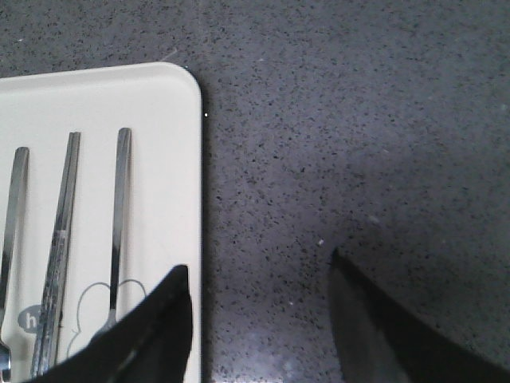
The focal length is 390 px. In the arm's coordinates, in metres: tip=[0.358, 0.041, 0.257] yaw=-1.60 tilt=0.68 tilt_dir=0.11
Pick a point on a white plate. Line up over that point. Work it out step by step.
White plate: at (151, 99)
Spot straight below the gripper: (288, 301)
Gap right in the image ≈ -0.095 m
Gap up in the image ≈ 0.149 m
Image right, in the arm's axes = (cos(yaw), sin(yaw)) = (cos(-1.60), sin(-1.60)) = (-0.029, -1.000)
Image up, in the arm's axes = (-sin(yaw), cos(yaw)) = (1.000, -0.029)
Move = gap right × image right + gap up × image up = -0.095 × (-0.029, -1.000) + 0.149 × (1.000, -0.029) = (0.152, 0.091) m
New position = tip + move = (0.358, 0.041) + (0.152, 0.091) = (0.510, 0.132) m
Length of the move = √(0.152² + 0.091²) = 0.177 m
Lined up before the move (within 0.02 m)? 0.177 ≥ 0.02, so no
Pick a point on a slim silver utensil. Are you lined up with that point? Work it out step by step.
Slim silver utensil: at (18, 175)
Spot straight below the gripper: (288, 301)
Gap right in the image ≈ -0.193 m
Gap up in the image ≈ 0.093 m
Image right, in the arm's axes = (cos(yaw), sin(yaw)) = (cos(-1.60), sin(-1.60)) = (-0.029, -1.000)
Image up, in the arm's axes = (-sin(yaw), cos(yaw)) = (1.000, -0.029)
Move = gap right × image right + gap up × image up = -0.193 × (-0.029, -1.000) + 0.093 × (1.000, -0.029) = (0.099, 0.190) m
New position = tip + move = (0.358, 0.041) + (0.099, 0.190) = (0.457, 0.231) m
Length of the move = √(0.099² + 0.190²) = 0.214 m
Lined up (within 0.02 m)? 0.214 ≥ 0.02, so no
